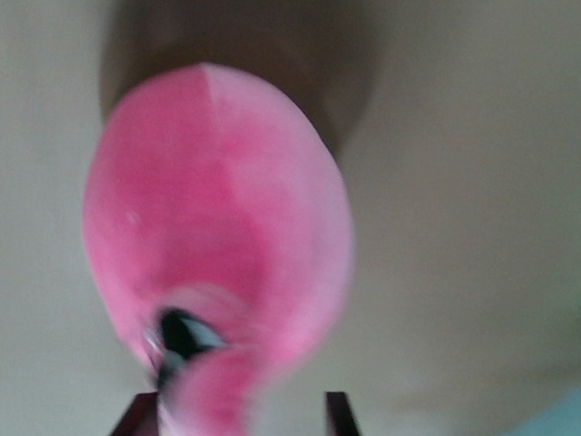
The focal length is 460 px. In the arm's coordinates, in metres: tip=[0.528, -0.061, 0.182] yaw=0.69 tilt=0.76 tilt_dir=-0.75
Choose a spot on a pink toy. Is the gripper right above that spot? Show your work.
Pink toy: pixel (216, 215)
Spot straight below the gripper: (230, 303)
Error right in the image ≈ -0.002 m
Error up in the image ≈ 0.020 m
Image right, in the arm's axes = (cos(yaw), sin(yaw)) = (cos(0.69), sin(0.69)) = (0.771, 0.637)
Image up, in the arm's axes = (-sin(yaw), cos(yaw)) = (-0.637, 0.771)
Move = error right * image right + error up * image up = -0.002 * (0.771, 0.637) + 0.020 * (-0.637, 0.771) = (-0.014, 0.014) m
Goal = tip + move = (0.528, -0.061) + (-0.014, 0.014) = (0.514, -0.047) m
Length of the move = sqrt((-0.014)^2 + 0.014^2) = 0.01980 m
Lined up (within 0.02 m)? 0.01980 < 0.02, so yes
